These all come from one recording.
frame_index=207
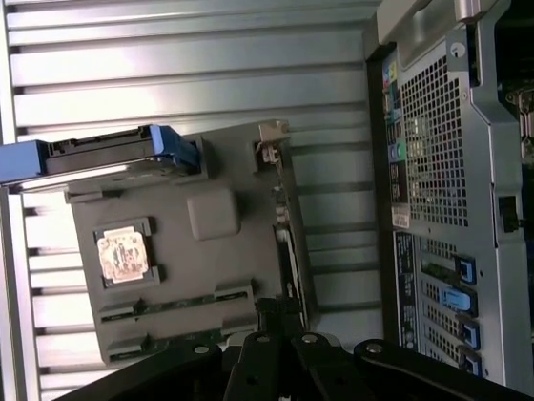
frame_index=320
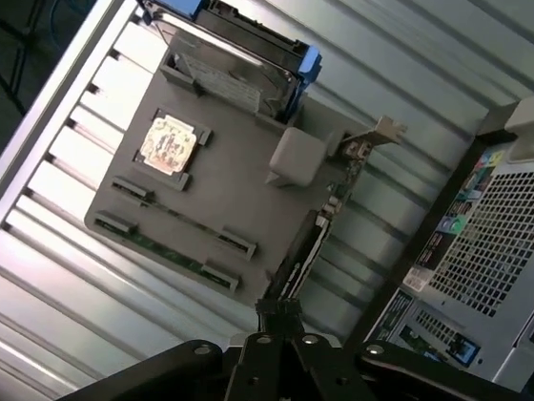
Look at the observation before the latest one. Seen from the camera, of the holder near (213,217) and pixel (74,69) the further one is pixel (74,69).
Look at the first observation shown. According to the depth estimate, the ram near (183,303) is thirty-five centimetres from the camera.
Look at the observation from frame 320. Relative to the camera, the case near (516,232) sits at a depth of twenty-six centimetres.
